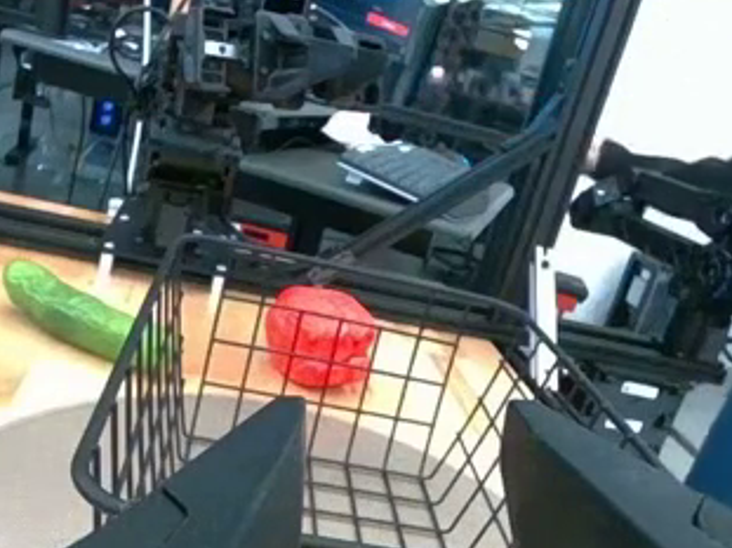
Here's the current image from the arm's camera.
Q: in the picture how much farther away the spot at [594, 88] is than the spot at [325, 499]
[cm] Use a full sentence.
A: The camera's distance to the spot at [594, 88] is greater than its distance to the spot at [325, 499] by 33.4 cm.
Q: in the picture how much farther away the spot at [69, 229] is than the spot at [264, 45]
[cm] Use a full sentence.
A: The camera's distance to the spot at [69, 229] is greater than its distance to the spot at [264, 45] by 20.6 cm.
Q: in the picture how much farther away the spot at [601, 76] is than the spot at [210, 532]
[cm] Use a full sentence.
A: The camera's distance to the spot at [601, 76] is greater than its distance to the spot at [210, 532] by 72.1 cm.
